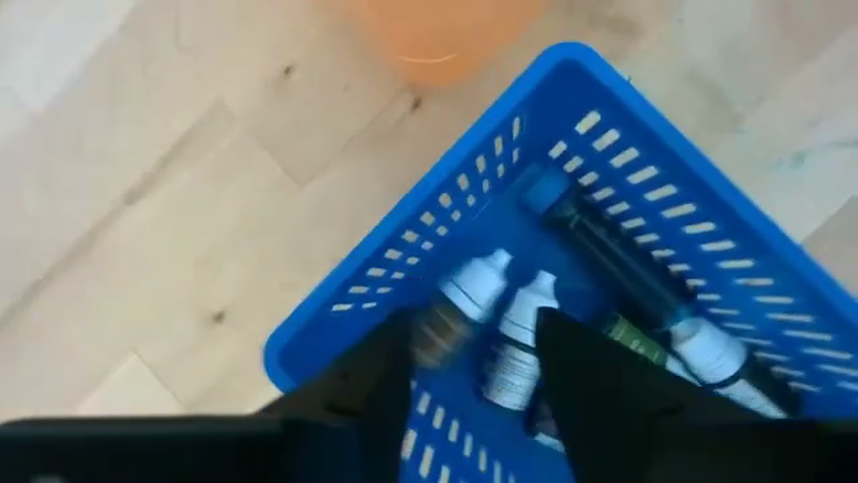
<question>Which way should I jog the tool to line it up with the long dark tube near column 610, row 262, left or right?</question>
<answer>right</answer>
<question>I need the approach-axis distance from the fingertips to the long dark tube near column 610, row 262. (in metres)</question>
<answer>approx. 0.041 metres</answer>
